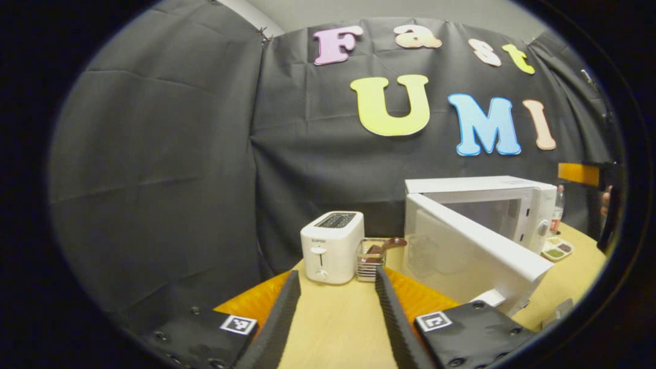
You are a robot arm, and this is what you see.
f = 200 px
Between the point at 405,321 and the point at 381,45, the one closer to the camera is the point at 405,321.
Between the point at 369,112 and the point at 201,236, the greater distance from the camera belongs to the point at 369,112.
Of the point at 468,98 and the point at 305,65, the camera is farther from the point at 305,65.
